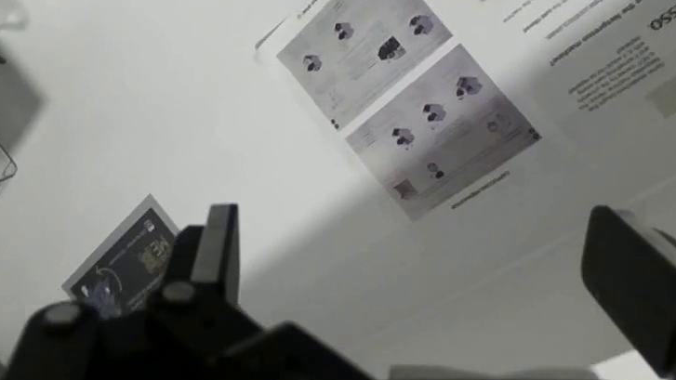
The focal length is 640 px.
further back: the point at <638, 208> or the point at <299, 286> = The point at <299, 286>.
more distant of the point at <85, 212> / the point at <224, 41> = The point at <85, 212>.
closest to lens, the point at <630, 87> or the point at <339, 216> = The point at <630, 87>.
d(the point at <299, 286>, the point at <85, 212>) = 379mm.
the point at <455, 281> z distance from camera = 729mm.
